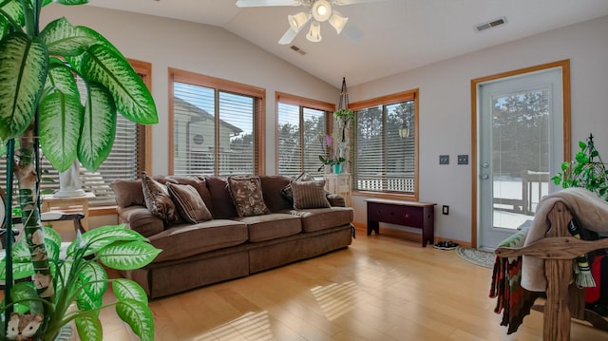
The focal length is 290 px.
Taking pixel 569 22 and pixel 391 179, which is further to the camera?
pixel 391 179

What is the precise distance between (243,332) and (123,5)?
3.48 m

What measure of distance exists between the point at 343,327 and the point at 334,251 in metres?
1.81

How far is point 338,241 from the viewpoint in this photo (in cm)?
374

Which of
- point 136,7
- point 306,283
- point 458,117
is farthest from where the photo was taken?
point 458,117

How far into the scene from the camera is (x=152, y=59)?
137 inches

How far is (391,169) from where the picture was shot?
191 inches

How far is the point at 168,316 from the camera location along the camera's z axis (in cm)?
210

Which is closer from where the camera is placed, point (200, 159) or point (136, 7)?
point (136, 7)

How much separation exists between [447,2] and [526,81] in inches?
56.7

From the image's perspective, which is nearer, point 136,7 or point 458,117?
point 136,7

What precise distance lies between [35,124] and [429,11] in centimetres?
356

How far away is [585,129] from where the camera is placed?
3027 millimetres

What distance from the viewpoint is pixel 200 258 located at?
2.60m

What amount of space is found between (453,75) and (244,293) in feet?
12.3

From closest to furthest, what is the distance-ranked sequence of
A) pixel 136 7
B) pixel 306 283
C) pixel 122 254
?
pixel 122 254 → pixel 306 283 → pixel 136 7

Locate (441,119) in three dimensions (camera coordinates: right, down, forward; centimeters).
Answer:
(193, -72, 413)

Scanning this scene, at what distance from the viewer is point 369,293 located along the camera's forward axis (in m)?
2.50

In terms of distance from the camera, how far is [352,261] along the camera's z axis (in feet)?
11.0

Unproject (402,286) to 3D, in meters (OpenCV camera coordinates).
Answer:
(0.88, 1.04, 2.64)

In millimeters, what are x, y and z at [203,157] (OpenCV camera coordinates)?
(-1372, -182, 4027)

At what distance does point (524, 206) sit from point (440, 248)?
1.09 m

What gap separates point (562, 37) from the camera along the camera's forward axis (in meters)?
3.16
